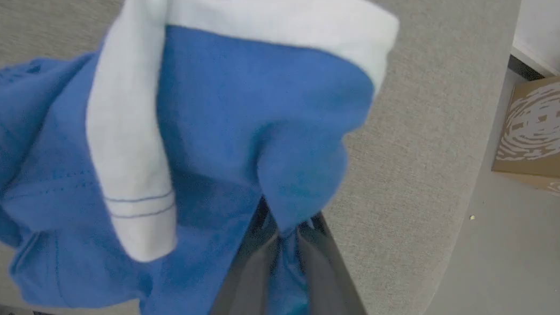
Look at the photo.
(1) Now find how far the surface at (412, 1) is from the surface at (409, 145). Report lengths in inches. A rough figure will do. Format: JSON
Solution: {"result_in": 4}
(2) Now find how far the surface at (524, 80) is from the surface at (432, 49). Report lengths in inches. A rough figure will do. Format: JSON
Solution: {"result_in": 24}
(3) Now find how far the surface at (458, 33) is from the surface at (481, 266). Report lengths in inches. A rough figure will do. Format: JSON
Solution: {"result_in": 25}
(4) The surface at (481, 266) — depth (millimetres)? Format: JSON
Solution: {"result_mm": 603}
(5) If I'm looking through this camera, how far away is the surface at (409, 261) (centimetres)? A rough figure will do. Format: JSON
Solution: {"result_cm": 20}
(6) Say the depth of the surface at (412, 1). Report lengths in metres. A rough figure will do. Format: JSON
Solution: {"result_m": 0.20}
